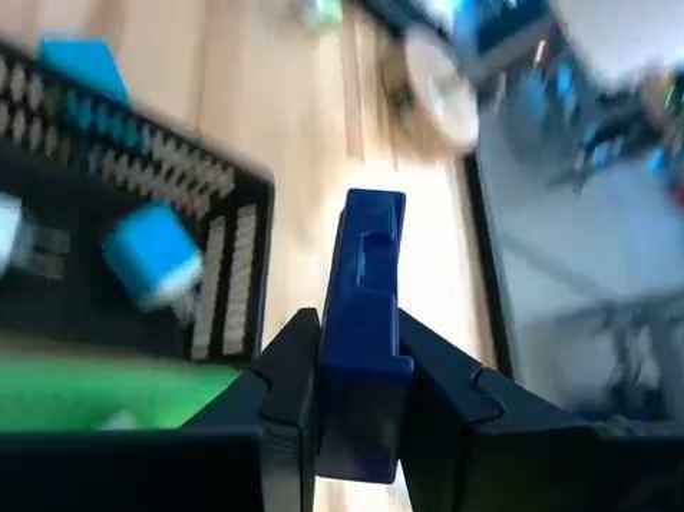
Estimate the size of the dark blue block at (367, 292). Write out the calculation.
True size ≈ 6.7 cm
Edge pixels: (361, 480), (371, 189)
Size in the image = √((371 − 361)² + (480 − 189)²) = 291 px
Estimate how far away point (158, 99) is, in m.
0.287
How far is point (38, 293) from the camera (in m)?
0.207
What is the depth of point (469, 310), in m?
0.474
